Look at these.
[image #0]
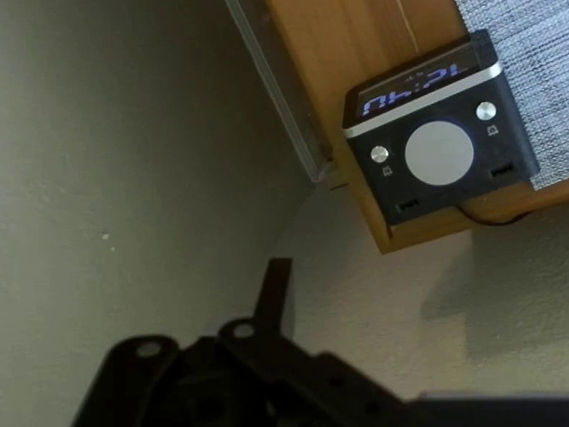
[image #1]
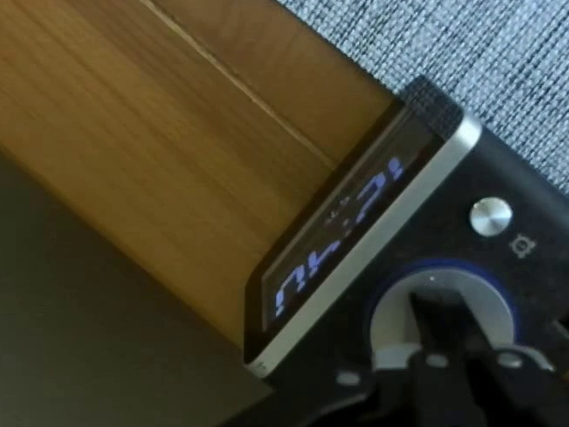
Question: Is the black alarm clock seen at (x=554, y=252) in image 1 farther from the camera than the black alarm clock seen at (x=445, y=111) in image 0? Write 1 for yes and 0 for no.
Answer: 0

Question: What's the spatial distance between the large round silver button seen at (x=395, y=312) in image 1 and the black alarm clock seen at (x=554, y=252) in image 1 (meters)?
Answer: 0.045

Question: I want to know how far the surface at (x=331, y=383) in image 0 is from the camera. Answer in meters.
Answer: 0.091

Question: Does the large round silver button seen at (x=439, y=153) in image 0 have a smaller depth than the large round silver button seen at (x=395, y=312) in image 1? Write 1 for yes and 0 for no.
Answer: 0

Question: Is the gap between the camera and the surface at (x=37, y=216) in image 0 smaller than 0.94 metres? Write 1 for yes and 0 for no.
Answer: 1

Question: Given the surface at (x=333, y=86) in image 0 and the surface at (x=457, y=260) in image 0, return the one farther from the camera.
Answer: surface at (x=457, y=260) in image 0

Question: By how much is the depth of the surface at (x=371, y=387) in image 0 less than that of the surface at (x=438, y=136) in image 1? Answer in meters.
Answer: 0.077

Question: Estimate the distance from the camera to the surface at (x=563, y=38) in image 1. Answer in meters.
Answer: 0.209

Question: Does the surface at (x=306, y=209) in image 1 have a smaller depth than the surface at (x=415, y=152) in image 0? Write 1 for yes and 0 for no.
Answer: 1

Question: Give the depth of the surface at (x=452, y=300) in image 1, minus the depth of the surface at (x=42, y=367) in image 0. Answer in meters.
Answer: -0.281

